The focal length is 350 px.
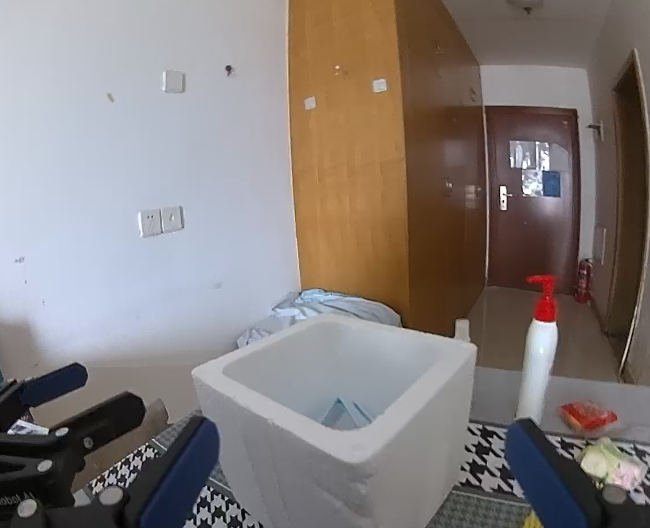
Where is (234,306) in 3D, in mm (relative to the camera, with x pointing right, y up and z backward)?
(-388, -172, -1460)

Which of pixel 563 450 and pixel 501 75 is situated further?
pixel 501 75

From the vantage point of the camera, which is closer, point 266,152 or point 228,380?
point 228,380

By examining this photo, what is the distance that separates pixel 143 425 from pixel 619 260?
307.2cm

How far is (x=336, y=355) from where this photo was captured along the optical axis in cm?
36.5

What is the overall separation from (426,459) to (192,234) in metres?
1.229

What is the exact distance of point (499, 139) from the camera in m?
3.290

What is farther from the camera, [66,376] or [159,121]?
[159,121]

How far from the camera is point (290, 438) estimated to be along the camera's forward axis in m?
0.186

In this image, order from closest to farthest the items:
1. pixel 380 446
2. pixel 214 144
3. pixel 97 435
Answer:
pixel 97 435, pixel 380 446, pixel 214 144

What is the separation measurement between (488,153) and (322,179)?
259.3 centimetres

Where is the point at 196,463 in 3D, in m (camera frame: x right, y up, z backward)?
(-0.039, -0.056, -0.086)

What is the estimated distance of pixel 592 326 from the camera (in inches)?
90.74

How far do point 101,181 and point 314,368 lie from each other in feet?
3.302

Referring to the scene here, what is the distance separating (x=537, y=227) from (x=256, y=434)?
12.551ft

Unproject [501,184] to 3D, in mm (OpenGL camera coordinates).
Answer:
(1852, 911, -3377)

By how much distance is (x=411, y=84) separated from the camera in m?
1.454

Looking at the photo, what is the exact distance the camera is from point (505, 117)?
126.22 inches

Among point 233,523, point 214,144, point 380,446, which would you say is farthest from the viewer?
point 214,144

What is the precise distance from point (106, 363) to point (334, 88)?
1470 mm

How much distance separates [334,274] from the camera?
5.644 ft

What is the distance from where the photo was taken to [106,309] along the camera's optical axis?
0.983 meters

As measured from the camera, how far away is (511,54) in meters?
2.775
